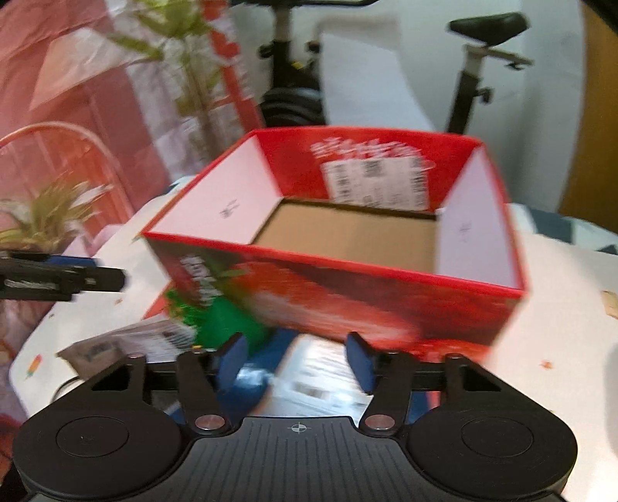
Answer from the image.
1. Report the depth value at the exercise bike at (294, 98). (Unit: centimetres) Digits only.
81.7
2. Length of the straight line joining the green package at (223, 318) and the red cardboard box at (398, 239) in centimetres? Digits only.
22.9
